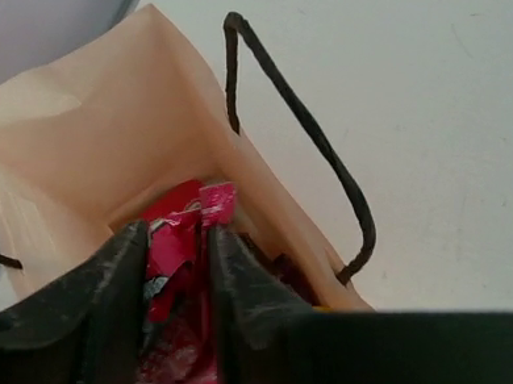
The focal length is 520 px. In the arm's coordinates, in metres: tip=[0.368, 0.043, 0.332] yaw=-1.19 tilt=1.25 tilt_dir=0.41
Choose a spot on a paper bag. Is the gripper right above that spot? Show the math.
Paper bag: pixel (76, 144)
Where the gripper would land: (178, 233)
Error right in the image ≈ -0.076 m
Error up in the image ≈ 0.083 m
Image right, in the arm's axes = (cos(yaw), sin(yaw)) = (cos(-1.19), sin(-1.19)) = (0.372, -0.928)
Image up, in the arm's axes = (-sin(yaw), cos(yaw)) = (0.928, 0.372)
Move = error right × image right + error up × image up = -0.076 × (0.372, -0.928) + 0.083 × (0.928, 0.372) = (0.049, 0.101) m
Goal = tip + move = (0.368, 0.043) + (0.049, 0.101) = (0.417, 0.144) m
Distance to move = √(0.049² + 0.101²) = 0.112 m
Lined up (within 0.02 m)? 0.112 ≥ 0.02, so no
